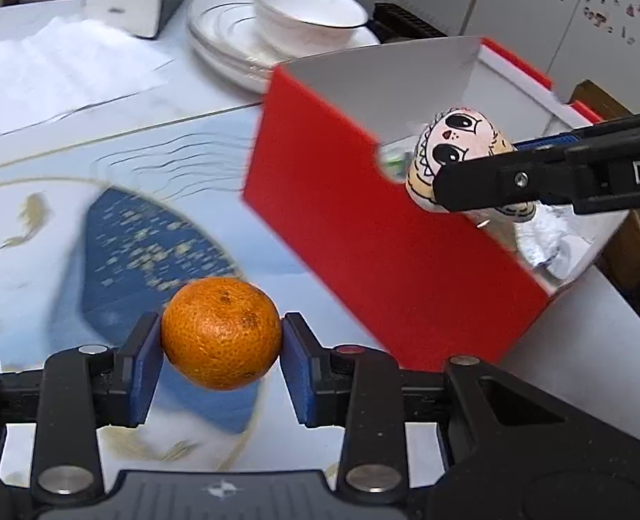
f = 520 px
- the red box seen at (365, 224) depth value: 297 mm
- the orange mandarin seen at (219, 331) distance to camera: 134 mm
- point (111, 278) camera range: 296 mm
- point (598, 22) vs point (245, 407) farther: Point (598, 22)
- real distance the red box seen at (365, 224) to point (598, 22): 1804 mm
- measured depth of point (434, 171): 200 mm
